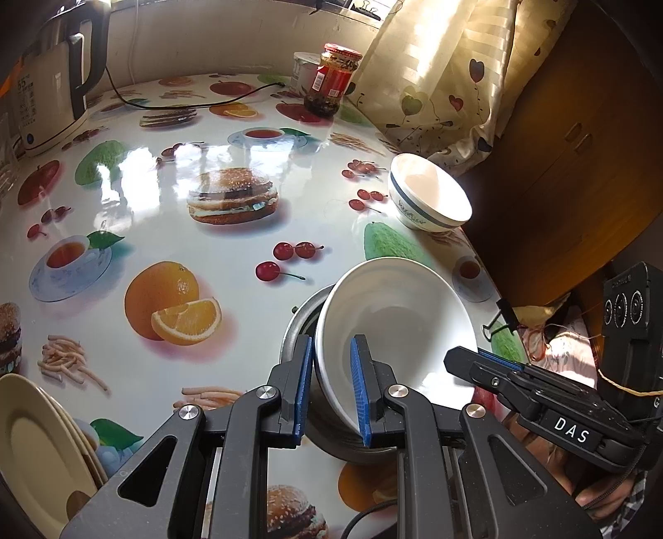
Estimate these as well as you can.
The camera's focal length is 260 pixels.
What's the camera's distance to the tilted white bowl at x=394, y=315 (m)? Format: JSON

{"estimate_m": 0.16}

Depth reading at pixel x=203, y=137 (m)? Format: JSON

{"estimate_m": 0.26}

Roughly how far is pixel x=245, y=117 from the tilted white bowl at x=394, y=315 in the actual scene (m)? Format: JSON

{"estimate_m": 0.35}

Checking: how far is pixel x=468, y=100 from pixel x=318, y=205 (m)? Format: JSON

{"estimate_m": 0.58}

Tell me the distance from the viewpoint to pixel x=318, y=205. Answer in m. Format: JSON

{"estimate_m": 0.27}

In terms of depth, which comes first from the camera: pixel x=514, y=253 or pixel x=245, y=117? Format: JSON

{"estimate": "pixel x=245, y=117"}

